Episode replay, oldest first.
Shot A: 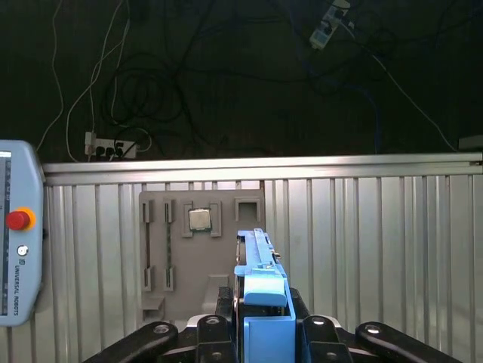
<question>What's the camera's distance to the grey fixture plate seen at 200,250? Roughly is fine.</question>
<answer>The distance between the lens and the grey fixture plate seen at 200,250 is 0.50 m.</answer>
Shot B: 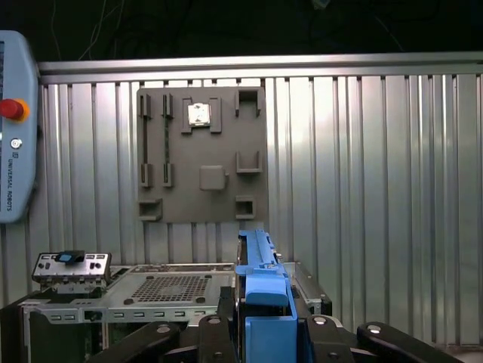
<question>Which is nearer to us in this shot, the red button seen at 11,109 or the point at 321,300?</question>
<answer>Between the red button seen at 11,109 and the point at 321,300, the one more in the foreground is the point at 321,300.</answer>
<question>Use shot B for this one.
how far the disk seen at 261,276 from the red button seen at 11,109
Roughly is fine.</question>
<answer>The disk seen at 261,276 and the red button seen at 11,109 are 0.49 m apart.</answer>
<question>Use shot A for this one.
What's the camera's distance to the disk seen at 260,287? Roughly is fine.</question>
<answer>The distance from the camera to the disk seen at 260,287 is 0.13 m.</answer>
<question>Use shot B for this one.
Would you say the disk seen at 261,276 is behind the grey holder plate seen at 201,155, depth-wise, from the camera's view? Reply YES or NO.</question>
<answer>NO</answer>
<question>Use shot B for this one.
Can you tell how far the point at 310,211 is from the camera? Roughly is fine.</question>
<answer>The depth at the point at 310,211 is 0.49 m.</answer>
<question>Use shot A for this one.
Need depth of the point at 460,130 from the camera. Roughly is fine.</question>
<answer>The camera is separated from the point at 460,130 by 1.36 m.</answer>
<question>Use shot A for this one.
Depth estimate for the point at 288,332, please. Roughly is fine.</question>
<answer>The camera's distance to the point at 288,332 comes out to 0.11 m.</answer>
